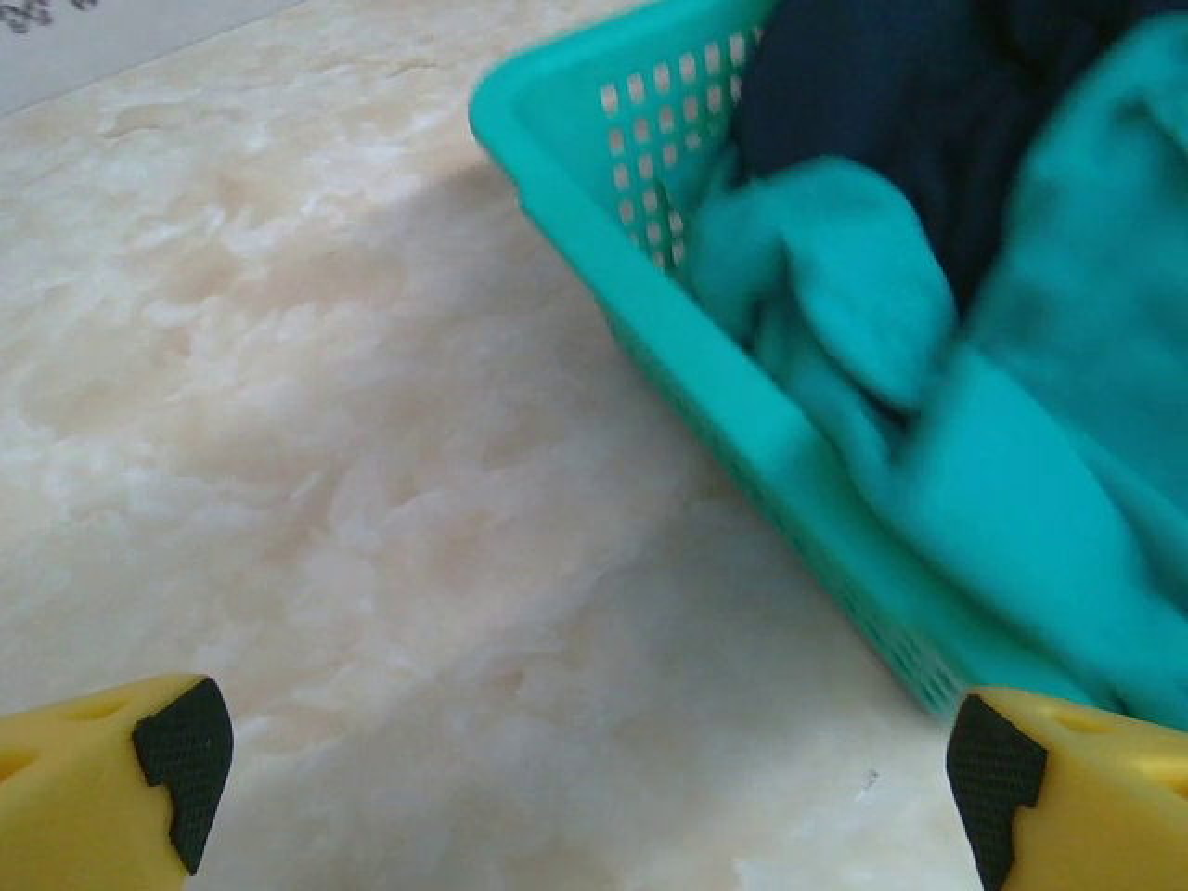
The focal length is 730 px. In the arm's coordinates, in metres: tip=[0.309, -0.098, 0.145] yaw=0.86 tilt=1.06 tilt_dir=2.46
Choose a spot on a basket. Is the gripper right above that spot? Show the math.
Basket: pixel (583, 119)
Where the gripper would land: (609, 841)
Offset right in the picture ≈ -0.003 m
Offset up in the picture ≈ 0.212 m
Picture right, in the arm's axes = (cos(yaw), sin(yaw)) = (cos(0.86), sin(0.86)) = (0.652, 0.758)
Picture up, in the arm's axes = (-sin(yaw), cos(yaw)) = (-0.758, 0.652)
Move = offset right · picture right + offset up · picture up = -0.003 · (0.652, 0.758) + 0.212 · (-0.758, 0.652) = (-0.163, 0.136) m
Goal = tip + move = (0.309, -0.098) + (-0.163, 0.136) = (0.146, 0.038) m
Distance to move = √((-0.163)² + 0.136²) = 0.212 m
Lined up (within 0.02 m)? 0.212 ≥ 0.02, so no
